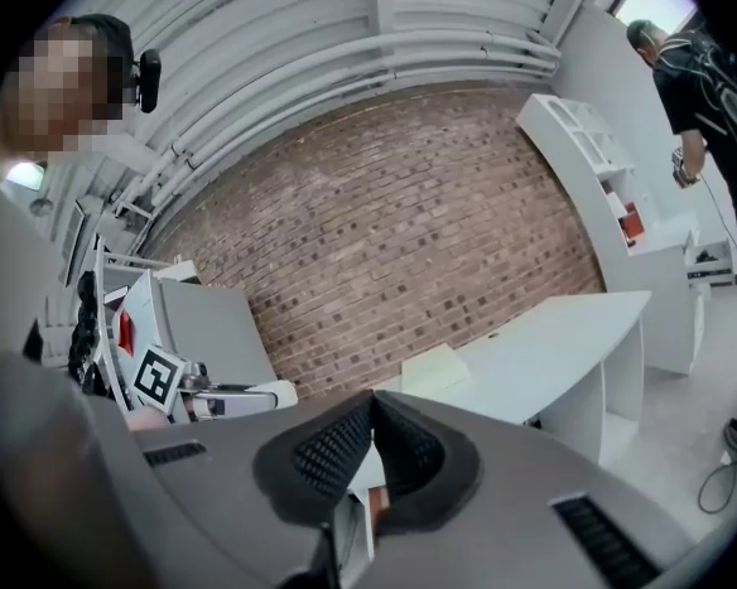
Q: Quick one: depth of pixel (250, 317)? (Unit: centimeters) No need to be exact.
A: about 94 centimeters
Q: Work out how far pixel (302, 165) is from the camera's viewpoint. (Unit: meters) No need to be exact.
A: about 1.04 meters
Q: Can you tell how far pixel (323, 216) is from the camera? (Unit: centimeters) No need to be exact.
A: about 100 centimeters
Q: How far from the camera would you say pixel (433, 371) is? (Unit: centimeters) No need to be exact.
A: about 64 centimeters
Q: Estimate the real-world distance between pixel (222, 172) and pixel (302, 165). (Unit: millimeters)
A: about 735 millimeters
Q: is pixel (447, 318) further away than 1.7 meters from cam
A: no
